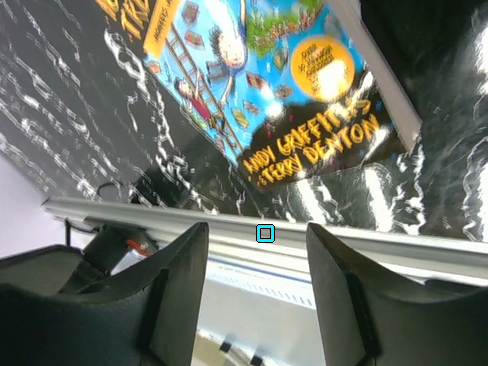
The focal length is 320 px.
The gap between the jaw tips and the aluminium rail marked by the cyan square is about 19.4 centimetres.
